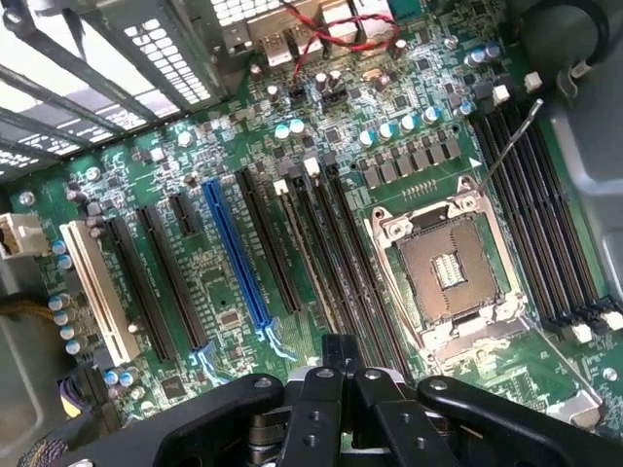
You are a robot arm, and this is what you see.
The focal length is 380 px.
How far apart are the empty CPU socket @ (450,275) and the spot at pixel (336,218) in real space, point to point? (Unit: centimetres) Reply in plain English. The empty CPU socket @ (450,275) and the spot at pixel (336,218) are 8 cm apart.
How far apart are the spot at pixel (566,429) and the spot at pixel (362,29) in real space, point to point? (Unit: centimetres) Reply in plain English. The spot at pixel (566,429) and the spot at pixel (362,29) are 20 cm apart.
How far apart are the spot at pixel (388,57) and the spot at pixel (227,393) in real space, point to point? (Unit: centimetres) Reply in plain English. The spot at pixel (388,57) and the spot at pixel (227,393) are 21 cm apart.
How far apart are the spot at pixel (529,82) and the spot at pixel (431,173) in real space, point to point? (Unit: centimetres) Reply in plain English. The spot at pixel (529,82) and the spot at pixel (431,173) are 7 cm apart.
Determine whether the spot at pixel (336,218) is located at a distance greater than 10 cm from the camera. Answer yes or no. yes
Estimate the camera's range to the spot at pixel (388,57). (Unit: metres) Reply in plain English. The distance between the lens and the spot at pixel (388,57) is 0.23 m.
